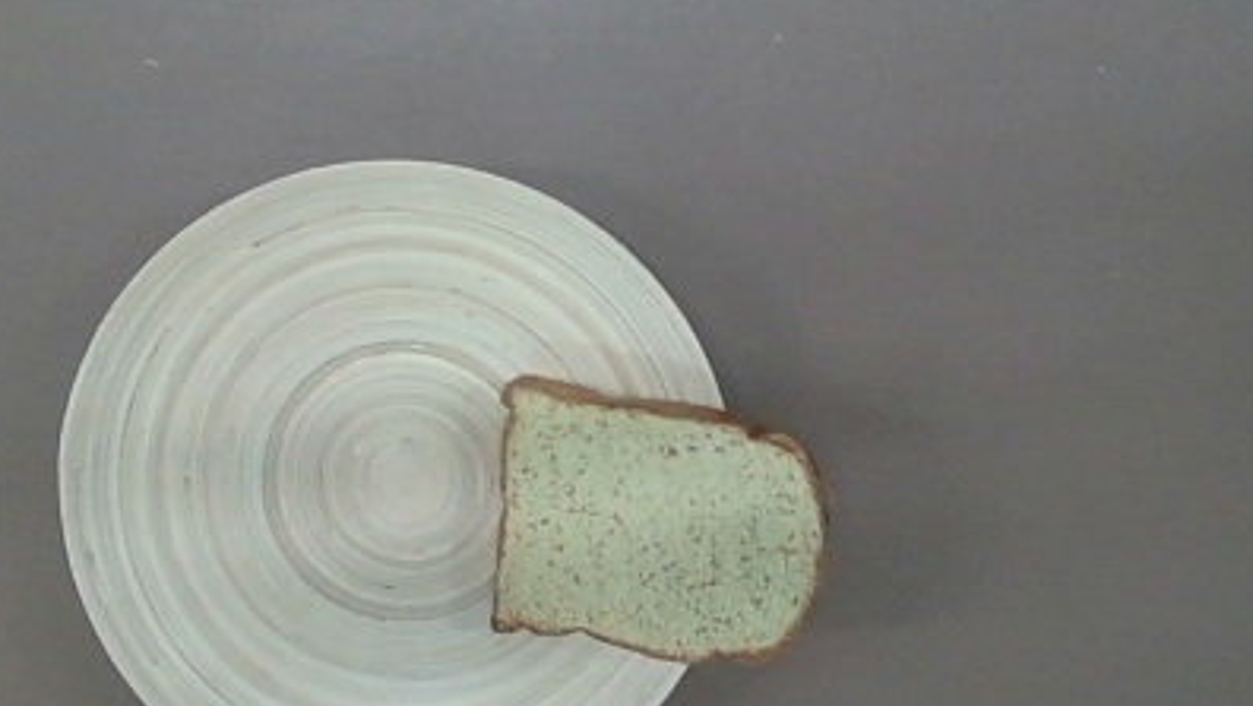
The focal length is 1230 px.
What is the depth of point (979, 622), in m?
0.576
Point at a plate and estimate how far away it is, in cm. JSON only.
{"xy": [283, 422], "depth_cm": 56.2}
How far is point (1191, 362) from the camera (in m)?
0.556
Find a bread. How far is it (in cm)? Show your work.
Pixel: (662, 520)
Endpoints: (504, 501), (819, 555)
Size in the image = sqrt((819 - 504)^2 + (555 - 501)^2) = 320 px
True size ≈ 13.7 cm
Distance from the camera = focal length * true size / size in the image = 1230 * 13.7 / 320 = 52.7 cm
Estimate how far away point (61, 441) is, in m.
0.534
